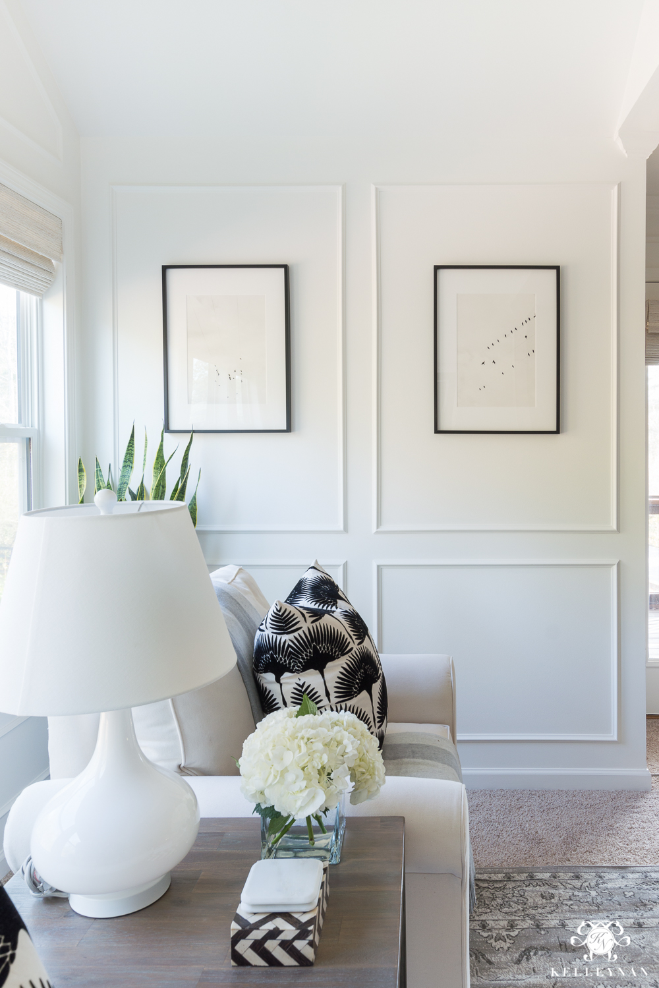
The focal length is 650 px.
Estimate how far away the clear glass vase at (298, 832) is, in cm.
101.2
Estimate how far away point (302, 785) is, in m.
0.958
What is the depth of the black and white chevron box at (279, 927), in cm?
82.0
